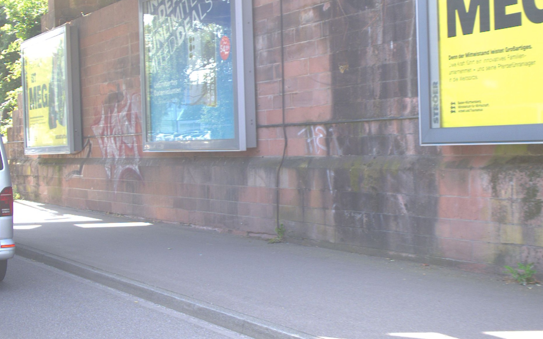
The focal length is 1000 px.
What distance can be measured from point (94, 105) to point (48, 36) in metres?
2.50

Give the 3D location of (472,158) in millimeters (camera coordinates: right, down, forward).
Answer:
(2096, -110, 10429)

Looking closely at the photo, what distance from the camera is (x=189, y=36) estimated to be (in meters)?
15.9

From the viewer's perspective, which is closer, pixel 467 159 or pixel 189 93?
pixel 467 159

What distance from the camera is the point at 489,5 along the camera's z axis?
32.2ft

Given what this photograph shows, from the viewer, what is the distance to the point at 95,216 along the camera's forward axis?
20.3 meters

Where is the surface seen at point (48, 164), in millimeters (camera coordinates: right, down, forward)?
(-5314, -128, 23835)

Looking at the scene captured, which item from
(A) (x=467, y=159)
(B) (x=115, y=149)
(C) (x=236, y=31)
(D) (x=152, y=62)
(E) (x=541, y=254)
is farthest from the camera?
(B) (x=115, y=149)

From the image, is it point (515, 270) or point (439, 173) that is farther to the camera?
point (439, 173)

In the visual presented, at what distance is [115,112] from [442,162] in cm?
1033

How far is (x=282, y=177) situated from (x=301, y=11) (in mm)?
2284

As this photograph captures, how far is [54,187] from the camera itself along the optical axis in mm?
23377

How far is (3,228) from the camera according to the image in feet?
33.7

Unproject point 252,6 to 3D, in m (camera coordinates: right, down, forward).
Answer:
(-0.28, -2.36, 14.62)

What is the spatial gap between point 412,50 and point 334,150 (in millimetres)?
2414

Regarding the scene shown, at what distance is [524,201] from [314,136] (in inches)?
160

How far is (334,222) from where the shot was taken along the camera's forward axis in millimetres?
12663

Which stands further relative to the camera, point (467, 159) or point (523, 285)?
point (467, 159)

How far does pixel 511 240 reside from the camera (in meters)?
9.84

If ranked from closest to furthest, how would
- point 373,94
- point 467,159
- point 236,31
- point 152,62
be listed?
1. point 467,159
2. point 373,94
3. point 236,31
4. point 152,62

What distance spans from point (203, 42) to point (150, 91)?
228cm

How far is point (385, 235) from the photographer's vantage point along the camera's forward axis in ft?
38.3

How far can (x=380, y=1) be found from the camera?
38.4 ft
